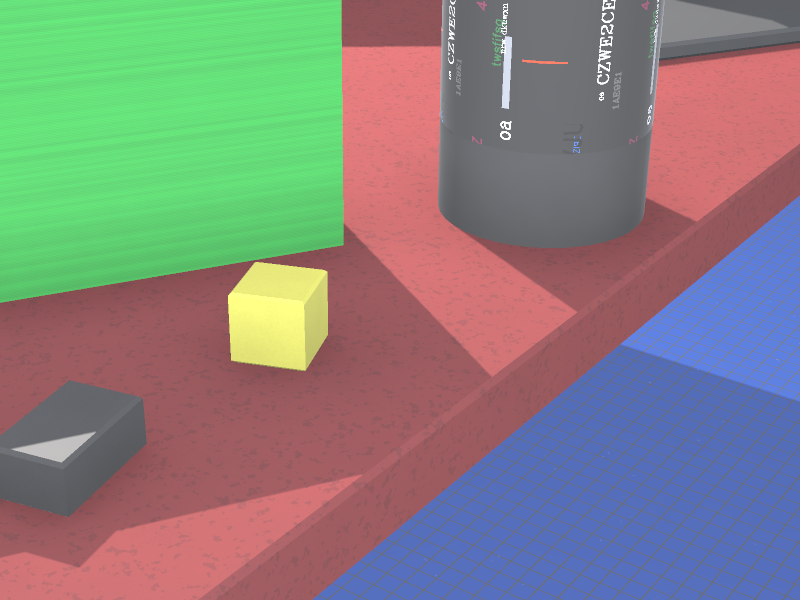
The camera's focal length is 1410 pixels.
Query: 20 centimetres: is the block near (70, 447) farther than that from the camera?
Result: yes
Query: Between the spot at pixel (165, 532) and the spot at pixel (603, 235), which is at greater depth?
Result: the spot at pixel (603, 235)
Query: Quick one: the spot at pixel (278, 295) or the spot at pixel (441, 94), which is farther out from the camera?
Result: the spot at pixel (441, 94)
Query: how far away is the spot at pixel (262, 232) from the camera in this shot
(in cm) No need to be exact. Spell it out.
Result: fifty-five centimetres
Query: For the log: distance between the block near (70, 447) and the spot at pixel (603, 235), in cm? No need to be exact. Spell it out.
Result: twenty-five centimetres
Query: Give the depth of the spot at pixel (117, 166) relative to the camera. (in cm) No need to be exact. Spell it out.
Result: fifty-two centimetres
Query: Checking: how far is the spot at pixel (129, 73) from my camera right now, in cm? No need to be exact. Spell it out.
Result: fifty centimetres
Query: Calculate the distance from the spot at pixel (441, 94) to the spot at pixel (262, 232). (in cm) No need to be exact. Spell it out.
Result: ten centimetres
